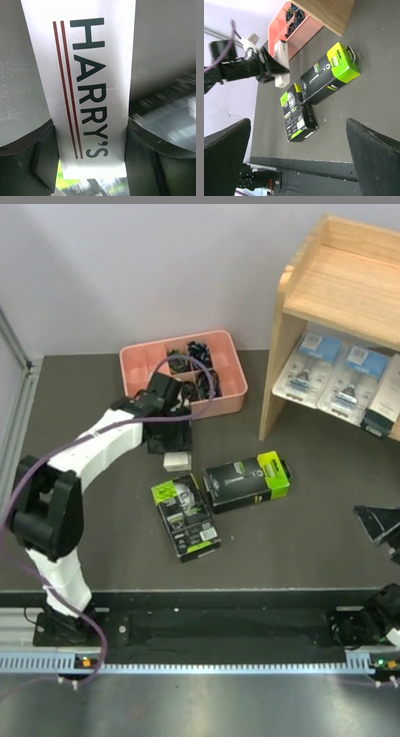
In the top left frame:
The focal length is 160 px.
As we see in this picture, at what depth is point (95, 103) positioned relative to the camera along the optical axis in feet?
0.324

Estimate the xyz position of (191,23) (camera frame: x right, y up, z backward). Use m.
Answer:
(0.123, 0.099, -0.219)

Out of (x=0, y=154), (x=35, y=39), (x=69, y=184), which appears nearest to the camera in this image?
(x=0, y=154)

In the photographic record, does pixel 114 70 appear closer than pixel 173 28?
Yes

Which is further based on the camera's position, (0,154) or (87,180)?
(87,180)

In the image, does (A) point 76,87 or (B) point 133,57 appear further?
(B) point 133,57

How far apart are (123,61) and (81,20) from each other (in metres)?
0.030

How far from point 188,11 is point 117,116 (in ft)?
0.635

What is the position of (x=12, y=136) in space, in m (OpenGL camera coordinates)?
(-0.123, -0.055, -0.227)

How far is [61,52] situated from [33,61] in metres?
0.128

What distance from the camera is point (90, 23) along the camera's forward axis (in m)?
0.078

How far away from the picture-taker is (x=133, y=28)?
0.081 metres

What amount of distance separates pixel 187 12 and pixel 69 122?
213 millimetres

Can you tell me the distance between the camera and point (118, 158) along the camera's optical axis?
0.124 m

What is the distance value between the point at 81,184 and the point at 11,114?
0.133 m

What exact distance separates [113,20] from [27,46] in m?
0.144

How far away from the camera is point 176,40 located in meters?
0.223

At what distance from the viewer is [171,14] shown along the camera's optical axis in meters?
0.209

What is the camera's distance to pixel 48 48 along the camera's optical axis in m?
0.085

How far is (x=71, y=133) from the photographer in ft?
0.362

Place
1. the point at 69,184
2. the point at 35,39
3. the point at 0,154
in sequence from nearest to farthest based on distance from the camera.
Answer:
the point at 0,154 < the point at 35,39 < the point at 69,184

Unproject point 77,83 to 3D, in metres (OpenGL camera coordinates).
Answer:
(-0.012, 0.008, -0.092)

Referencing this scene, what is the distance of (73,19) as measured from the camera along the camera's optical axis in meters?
0.078
